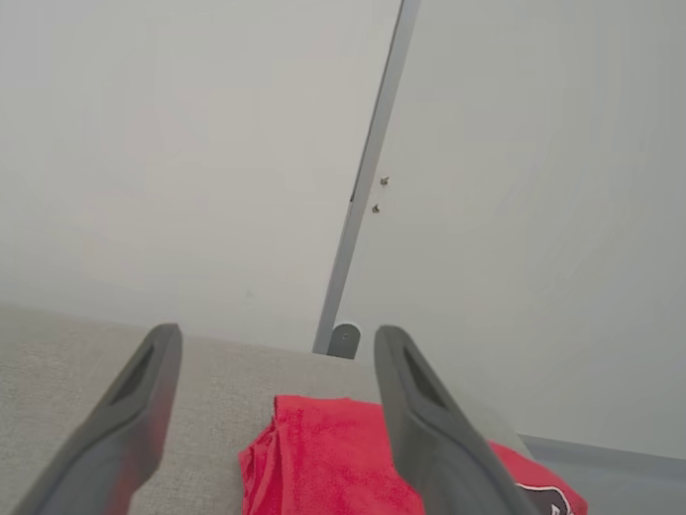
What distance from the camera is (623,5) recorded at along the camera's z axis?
59.9cm

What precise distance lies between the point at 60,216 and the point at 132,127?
15.0 cm

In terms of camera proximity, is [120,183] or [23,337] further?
[120,183]

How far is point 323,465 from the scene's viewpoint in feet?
0.916

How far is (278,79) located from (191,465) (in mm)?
414

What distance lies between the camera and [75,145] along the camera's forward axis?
1.753ft

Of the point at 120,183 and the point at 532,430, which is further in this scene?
the point at 532,430

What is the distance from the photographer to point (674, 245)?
0.752 metres

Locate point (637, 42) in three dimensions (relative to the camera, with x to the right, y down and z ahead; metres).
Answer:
(0.349, -0.257, 0.622)

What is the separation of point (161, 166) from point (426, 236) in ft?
1.182

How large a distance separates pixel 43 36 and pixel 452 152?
49.6 centimetres

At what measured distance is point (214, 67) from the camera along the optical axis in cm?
52.6

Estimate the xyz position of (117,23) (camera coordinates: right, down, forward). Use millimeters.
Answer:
(-239, -250, 485)

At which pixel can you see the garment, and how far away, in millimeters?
(323, 513), 259 millimeters

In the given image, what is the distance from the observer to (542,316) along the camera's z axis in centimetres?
76.7

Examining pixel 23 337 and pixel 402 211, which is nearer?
pixel 23 337

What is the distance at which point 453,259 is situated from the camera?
0.704m

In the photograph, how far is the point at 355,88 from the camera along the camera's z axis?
566 mm
